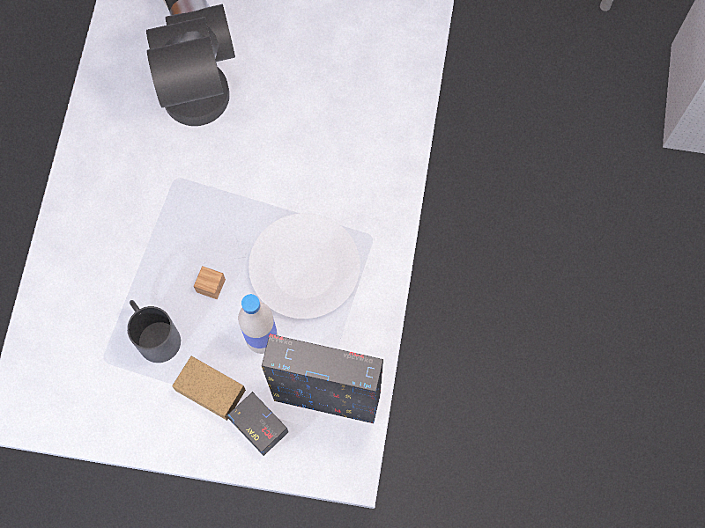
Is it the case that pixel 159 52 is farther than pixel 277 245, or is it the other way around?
pixel 277 245

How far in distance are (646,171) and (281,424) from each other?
4.362 ft

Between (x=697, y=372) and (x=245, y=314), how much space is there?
128.9 centimetres

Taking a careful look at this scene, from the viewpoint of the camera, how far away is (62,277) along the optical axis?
6.898 ft

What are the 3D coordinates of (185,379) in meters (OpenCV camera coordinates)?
(-0.297, 0.206, 1.997)

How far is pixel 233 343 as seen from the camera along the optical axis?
2061mm

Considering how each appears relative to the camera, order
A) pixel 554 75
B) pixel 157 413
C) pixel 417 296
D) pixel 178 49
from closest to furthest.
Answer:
pixel 178 49
pixel 157 413
pixel 417 296
pixel 554 75

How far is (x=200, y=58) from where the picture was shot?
187.9 cm

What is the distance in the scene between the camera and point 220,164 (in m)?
2.173

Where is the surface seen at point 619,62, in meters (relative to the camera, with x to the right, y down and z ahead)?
(0.698, -0.526, 2.929)

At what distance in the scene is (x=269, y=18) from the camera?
2.272 m

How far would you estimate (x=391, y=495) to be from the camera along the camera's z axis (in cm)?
258.4

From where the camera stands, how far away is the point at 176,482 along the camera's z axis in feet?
8.520

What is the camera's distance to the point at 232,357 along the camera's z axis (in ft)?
6.733

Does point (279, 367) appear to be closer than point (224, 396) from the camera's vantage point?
Yes

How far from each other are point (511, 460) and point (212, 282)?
36.90 inches

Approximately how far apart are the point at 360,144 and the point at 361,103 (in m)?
0.089
